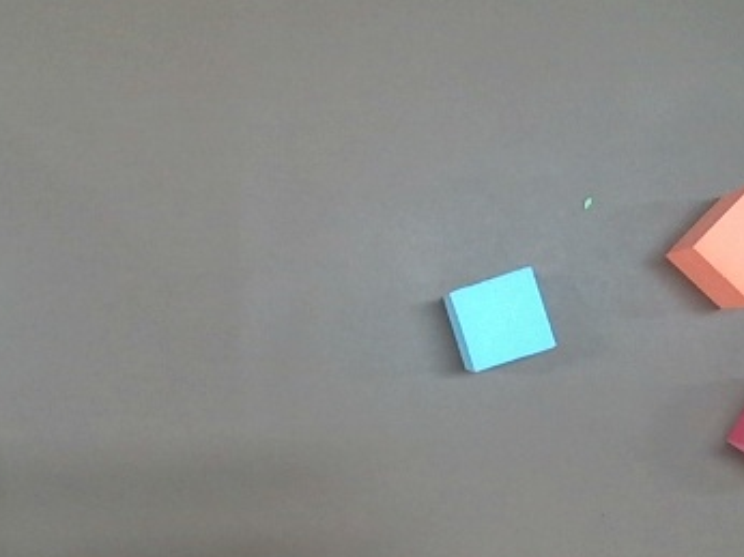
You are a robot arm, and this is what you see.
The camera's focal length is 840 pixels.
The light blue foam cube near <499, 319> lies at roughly 22 inches from the camera.
